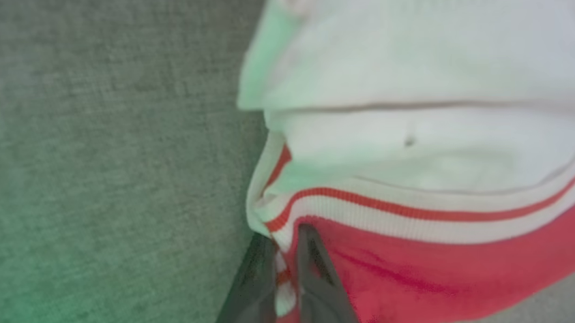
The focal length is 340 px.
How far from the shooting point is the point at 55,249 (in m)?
0.072

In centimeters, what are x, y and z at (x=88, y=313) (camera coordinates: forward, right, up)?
(7.7, -4.7, -3.6)

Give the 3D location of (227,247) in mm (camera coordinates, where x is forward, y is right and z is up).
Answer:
(87, -16, -23)

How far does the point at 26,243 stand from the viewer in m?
0.070

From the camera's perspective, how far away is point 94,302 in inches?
3.03

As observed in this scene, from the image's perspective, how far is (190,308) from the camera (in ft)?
0.284

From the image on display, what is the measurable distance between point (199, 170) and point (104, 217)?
0.92 inches

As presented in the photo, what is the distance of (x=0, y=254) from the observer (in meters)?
0.068

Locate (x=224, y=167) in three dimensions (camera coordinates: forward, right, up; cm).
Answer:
(8.2, -1.5, -0.1)

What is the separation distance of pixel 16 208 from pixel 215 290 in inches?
1.92

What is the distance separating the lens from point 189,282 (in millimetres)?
85

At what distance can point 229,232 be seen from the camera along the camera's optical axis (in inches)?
3.40

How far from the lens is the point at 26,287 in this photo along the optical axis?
0.071m

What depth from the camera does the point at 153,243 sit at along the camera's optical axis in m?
0.080

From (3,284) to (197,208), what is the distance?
44mm

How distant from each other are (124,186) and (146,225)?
1.1 centimetres
